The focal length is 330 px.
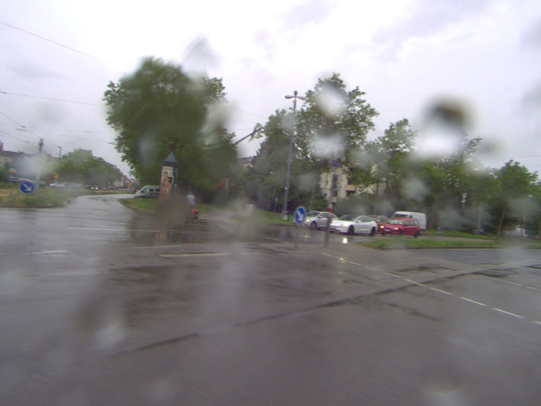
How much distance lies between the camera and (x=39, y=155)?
2020cm

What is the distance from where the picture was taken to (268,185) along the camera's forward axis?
5466cm

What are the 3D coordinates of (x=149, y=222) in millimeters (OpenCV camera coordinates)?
(-5690, 912, 15929)

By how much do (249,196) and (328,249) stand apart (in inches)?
1932

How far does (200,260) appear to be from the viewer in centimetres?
772

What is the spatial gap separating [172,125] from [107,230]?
25.4 meters

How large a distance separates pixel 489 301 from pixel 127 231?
10681 millimetres

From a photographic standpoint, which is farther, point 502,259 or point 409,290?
point 502,259

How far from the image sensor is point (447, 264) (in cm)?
1234

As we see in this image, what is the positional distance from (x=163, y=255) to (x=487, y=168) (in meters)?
50.8

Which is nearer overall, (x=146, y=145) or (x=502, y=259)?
(x=502, y=259)

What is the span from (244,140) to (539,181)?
2828 inches

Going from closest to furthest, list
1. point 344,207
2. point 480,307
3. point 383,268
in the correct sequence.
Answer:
point 480,307 → point 383,268 → point 344,207

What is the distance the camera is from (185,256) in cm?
787

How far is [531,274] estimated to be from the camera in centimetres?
1245

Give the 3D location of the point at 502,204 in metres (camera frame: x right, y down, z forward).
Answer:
(44.23, 0.36, 61.95)

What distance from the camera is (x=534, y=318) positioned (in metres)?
5.98

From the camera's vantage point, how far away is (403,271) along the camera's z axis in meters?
9.45

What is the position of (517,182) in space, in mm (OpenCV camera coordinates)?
(45830, -3586, 60425)

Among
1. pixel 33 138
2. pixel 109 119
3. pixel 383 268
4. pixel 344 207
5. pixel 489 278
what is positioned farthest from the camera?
pixel 344 207

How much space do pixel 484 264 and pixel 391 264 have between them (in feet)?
21.3

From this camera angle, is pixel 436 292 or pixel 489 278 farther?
pixel 489 278

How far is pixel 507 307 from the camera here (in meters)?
6.59
